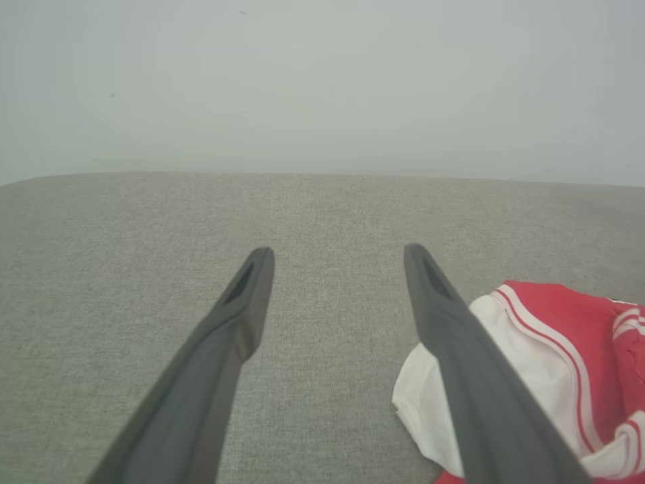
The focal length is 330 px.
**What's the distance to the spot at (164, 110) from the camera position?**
It's 53.0 centimeters away.

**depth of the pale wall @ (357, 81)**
Roughly 50.2 centimeters from the viewpoint.

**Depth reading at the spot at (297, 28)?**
45.6 centimeters from the camera.

